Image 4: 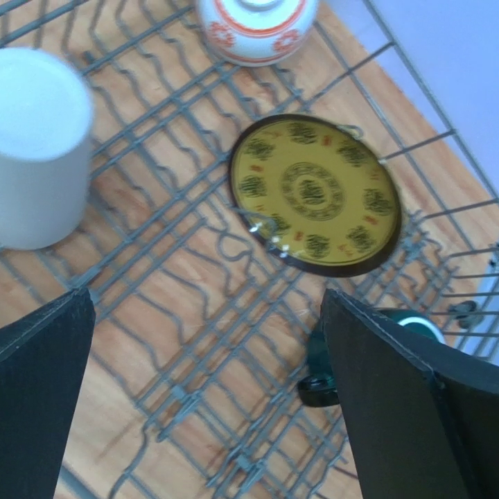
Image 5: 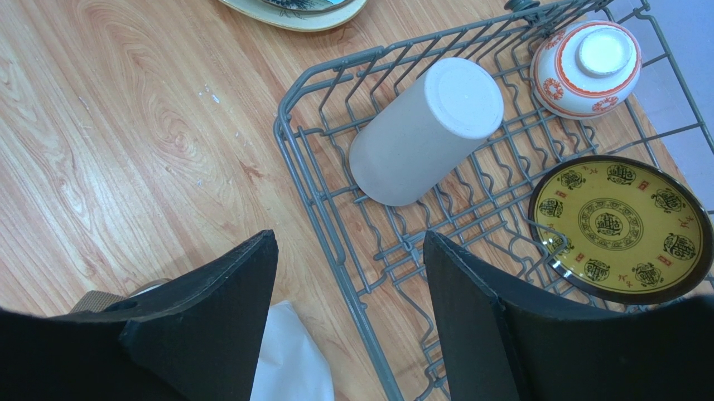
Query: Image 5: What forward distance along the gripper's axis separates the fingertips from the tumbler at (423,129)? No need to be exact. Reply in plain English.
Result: Estimated 11 centimetres.
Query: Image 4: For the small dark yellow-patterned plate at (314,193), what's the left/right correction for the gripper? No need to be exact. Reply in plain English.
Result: Just about 8 centimetres to the right.
